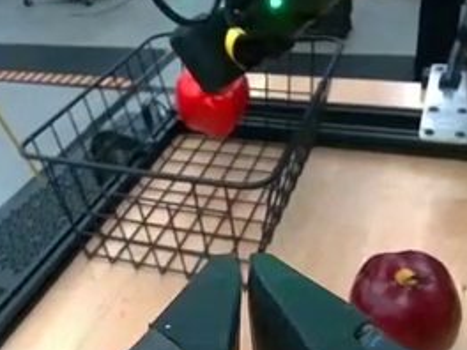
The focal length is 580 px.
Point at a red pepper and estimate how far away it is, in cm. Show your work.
Position in the image: (211, 112)
Endpoints: (177, 100), (245, 108)
Size in the image = √((245 − 177)² + (108 − 100)²) = 68 px
Actual size ≈ 7.3 cm
Depth = focal length × actual size ÷ size in the image = 580 × 7.3 ÷ 68 = 62.3 cm
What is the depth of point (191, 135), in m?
0.705
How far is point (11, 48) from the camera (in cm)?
378.9
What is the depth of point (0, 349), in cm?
45.7
